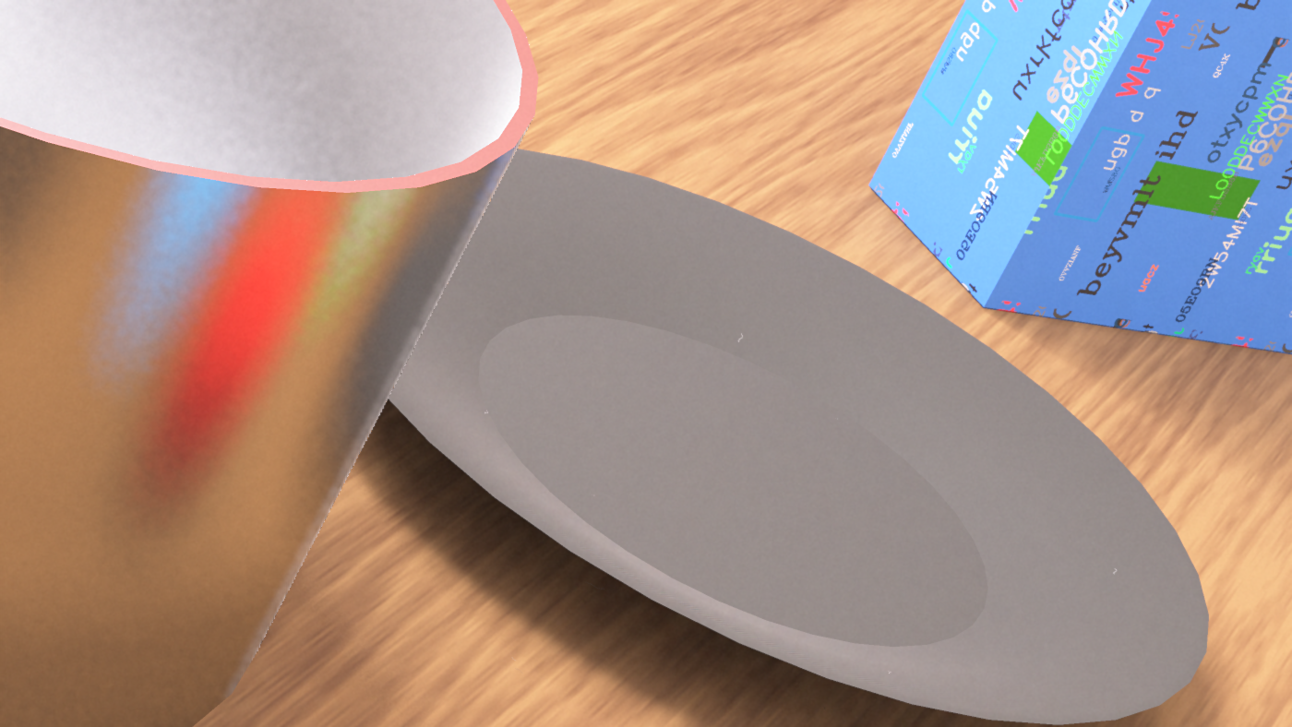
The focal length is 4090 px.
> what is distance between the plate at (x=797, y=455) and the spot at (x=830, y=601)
6.2 centimeters
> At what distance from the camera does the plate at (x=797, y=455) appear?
89.2 centimeters
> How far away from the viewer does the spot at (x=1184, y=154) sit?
102.9 centimeters
